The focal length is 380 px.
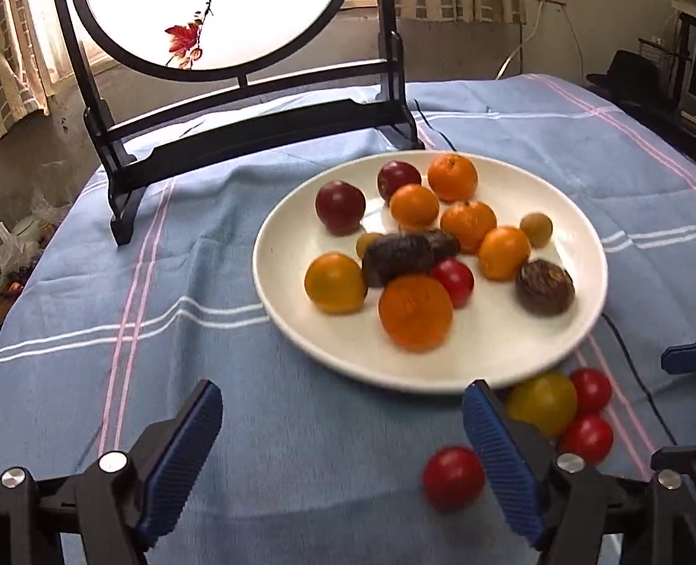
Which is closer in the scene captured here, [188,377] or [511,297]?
[188,377]

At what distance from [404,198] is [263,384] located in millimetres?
169

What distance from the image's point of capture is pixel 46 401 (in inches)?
8.30

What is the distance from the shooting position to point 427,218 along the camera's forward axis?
0.281m

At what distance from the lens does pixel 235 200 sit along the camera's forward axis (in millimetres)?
369

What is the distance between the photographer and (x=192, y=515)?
0.158 m

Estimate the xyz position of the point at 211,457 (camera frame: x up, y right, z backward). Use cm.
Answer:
(-9.7, -7.6, -18.4)

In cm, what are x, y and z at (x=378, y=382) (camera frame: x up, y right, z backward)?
(-4.9, 1.5, -18.1)

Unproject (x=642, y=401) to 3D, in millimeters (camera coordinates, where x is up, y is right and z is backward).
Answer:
(-74, 187, -179)

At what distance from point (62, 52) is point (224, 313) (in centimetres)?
118.8

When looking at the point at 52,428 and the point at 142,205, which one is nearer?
the point at 52,428

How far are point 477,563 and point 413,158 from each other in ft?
1.093

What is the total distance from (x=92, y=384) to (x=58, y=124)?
44.01 inches

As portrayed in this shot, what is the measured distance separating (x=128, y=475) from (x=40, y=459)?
0.704 ft

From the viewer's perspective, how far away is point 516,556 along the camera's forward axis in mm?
134

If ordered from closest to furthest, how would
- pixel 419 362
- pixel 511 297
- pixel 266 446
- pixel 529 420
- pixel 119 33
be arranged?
pixel 529 420, pixel 266 446, pixel 419 362, pixel 511 297, pixel 119 33

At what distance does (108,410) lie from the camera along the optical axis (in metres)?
0.209

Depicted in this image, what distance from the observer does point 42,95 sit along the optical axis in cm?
74.4

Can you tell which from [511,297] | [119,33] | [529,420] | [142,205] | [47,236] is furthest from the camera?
[47,236]

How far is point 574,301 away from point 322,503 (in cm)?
19.9

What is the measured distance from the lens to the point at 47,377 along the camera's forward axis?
0.226m

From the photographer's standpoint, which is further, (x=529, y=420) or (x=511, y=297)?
(x=511, y=297)

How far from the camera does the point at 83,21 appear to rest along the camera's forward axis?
23.8cm
